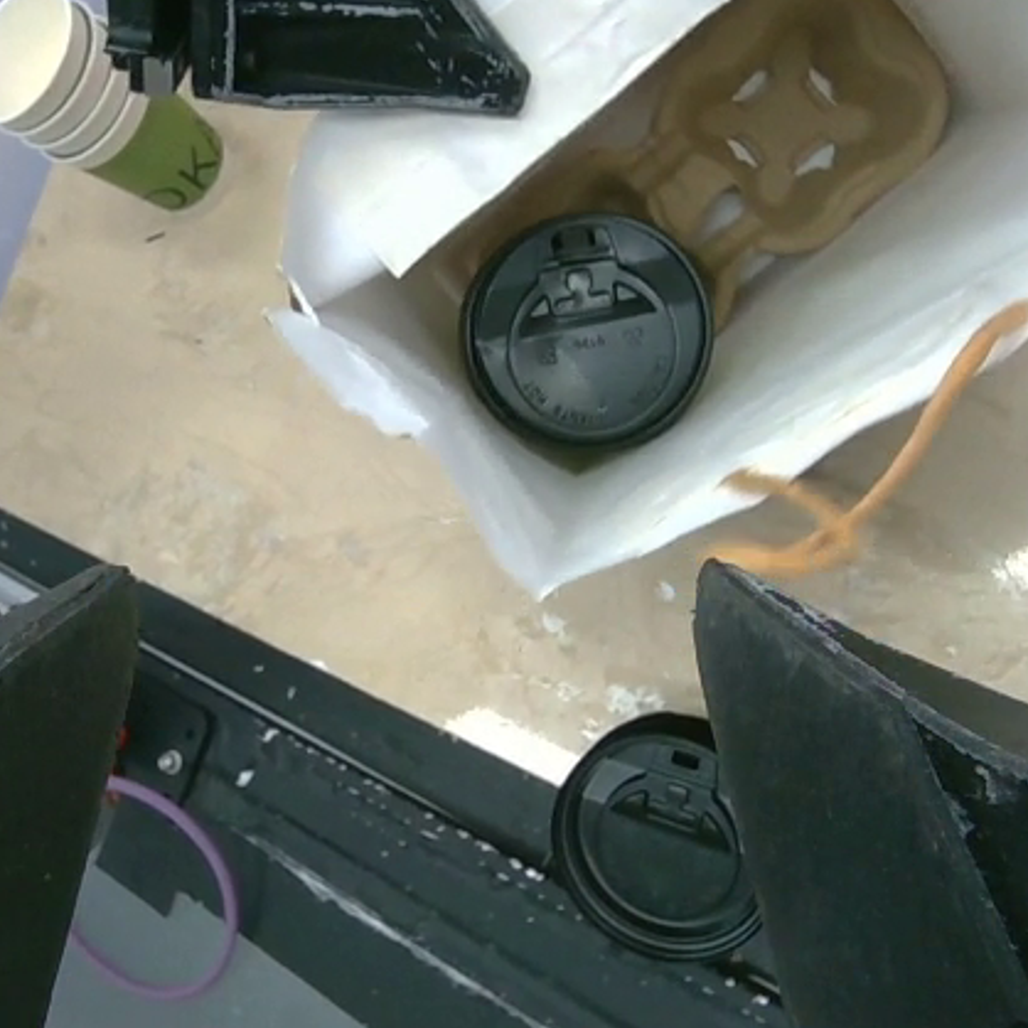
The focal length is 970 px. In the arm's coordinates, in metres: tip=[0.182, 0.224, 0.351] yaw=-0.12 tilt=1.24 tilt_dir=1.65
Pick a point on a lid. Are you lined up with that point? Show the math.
Lid: pixel (650, 859)
Going straight down, the gripper lands at: (796, 709)
Offset right in the image ≈ -0.057 m
Offset up in the image ≈ -0.062 m
Image right, in the arm's axes = (cos(yaw), sin(yaw)) = (cos(-0.12), sin(-0.12)) = (0.993, -0.120)
Image up, in the arm's axes = (-sin(yaw), cos(yaw)) = (0.120, 0.993)
Move = offset right · image right + offset up · image up = -0.057 · (0.993, -0.120) + (-0.062) · (0.120, 0.993) = (-0.064, -0.055) m
Goal = tip + move = (0.182, 0.224) + (-0.064, -0.055) = (0.118, 0.169) m
Distance to move = √((-0.064)² + (-0.055)²) = 0.084 m
Lined up (within 0.02 m)? 0.084 ≥ 0.02, so no
